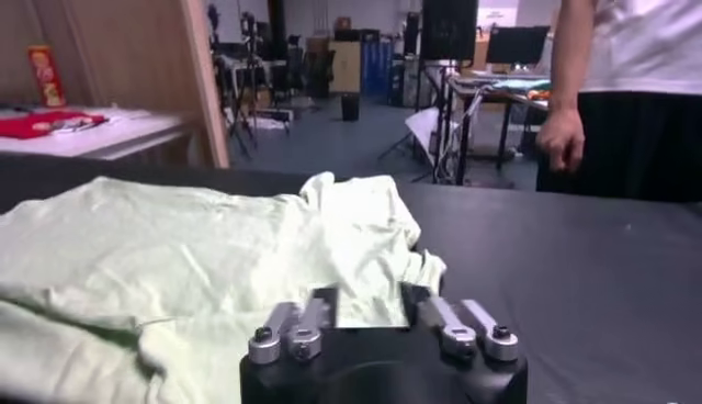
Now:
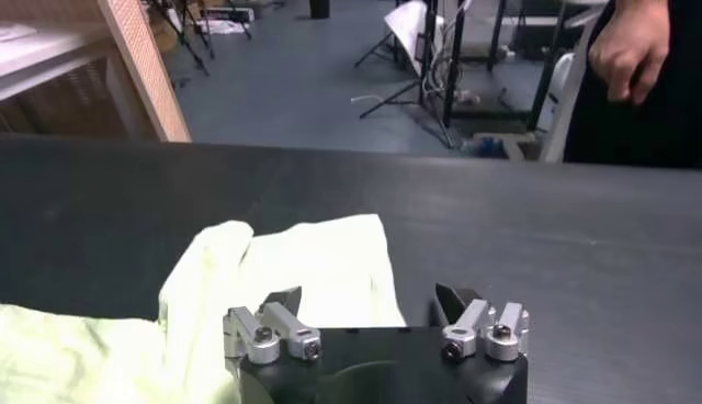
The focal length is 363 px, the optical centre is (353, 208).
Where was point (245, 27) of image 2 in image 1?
[285, 125]
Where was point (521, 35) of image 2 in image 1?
[528, 140]
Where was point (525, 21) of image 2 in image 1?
[531, 128]
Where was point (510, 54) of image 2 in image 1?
[518, 155]
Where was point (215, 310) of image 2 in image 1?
[292, 222]
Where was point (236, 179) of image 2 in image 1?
[296, 187]
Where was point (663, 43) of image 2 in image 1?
[580, 132]
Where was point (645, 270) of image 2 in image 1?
[521, 228]
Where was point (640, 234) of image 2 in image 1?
[526, 216]
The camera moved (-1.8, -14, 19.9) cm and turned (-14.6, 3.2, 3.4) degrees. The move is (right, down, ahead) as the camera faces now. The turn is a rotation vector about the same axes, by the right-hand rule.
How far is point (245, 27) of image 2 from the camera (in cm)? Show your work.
In image 1: (285, 125)
Lens distortion: small
With the camera's turn undone = (285, 125) rotated by (14.6, -3.2, -3.4) degrees = (248, 23)
Shift in y = 23 - 27 = -4 px, too small to triangulate
Depth by eye ≈ 393.7 cm
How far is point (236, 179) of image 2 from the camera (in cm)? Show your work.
In image 1: (296, 187)
Lens distortion: small
With the camera's turn undone = (296, 187) rotated by (14.6, -3.2, -3.4) degrees = (268, 94)
Shift in y = 94 - 179 = -85 px
Pixels from centre = 94 - 208 = -114 px
Depth = (focal length · move down - pixels from centre · move ahead) / shift = (363 · (-14) - (-114) · 19.9) / (-85) = (-5082 - (-2268.6)) / (-85) = -2813.4 / (-85) = 33.1 cm
